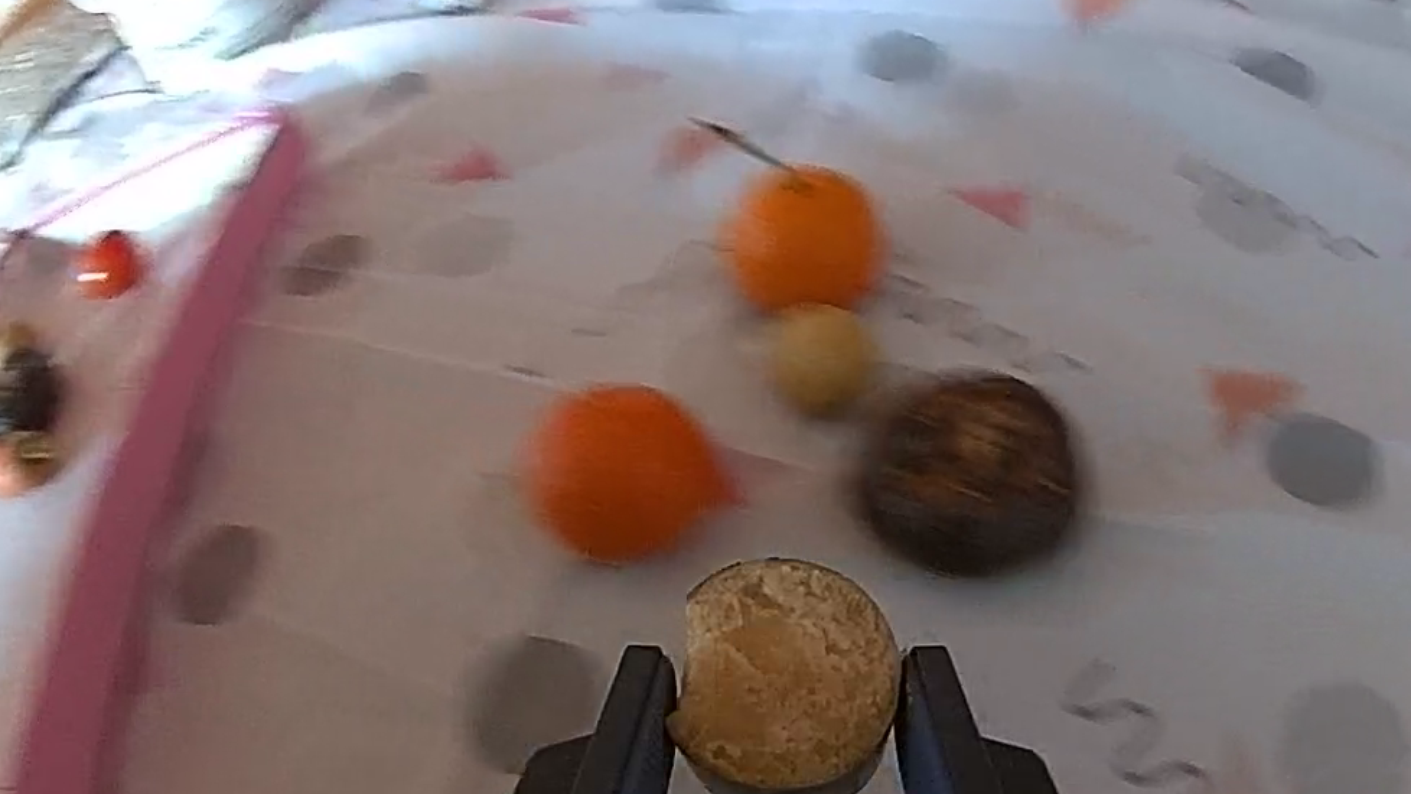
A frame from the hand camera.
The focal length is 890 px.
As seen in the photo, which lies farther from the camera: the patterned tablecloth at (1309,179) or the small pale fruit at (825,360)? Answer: patterned tablecloth
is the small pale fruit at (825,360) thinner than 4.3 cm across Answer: yes
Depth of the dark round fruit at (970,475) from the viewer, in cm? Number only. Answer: 16.6
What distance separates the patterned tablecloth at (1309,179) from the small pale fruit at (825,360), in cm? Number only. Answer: 17.8
